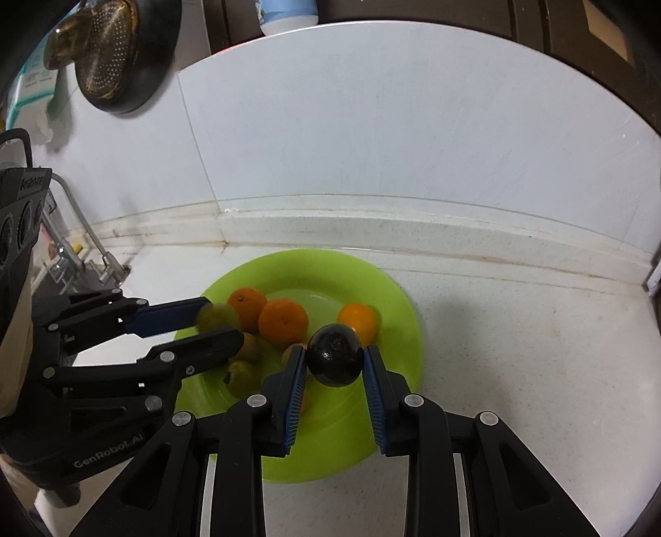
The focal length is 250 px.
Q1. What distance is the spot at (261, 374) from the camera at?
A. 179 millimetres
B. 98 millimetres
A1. A

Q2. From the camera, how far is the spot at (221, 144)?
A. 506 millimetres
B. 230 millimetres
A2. B

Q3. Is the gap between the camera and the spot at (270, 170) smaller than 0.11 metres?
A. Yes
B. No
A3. B

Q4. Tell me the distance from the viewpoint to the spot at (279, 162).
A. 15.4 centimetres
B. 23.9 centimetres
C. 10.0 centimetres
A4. B

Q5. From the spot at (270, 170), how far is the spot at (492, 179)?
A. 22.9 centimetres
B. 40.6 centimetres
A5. A

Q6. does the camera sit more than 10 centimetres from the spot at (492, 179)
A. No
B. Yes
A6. B

